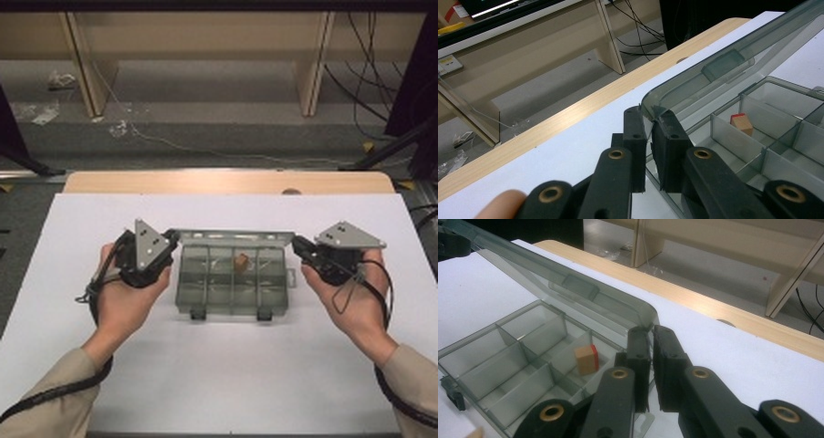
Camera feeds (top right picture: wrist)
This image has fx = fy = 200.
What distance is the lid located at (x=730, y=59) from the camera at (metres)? Roughly 0.112 m.
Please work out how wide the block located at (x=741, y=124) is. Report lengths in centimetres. Roughly 2.2 cm.
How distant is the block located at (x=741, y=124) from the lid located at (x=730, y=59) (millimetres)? Roughly 120 mm.
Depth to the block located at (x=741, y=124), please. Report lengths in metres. Roughly 0.206 m.
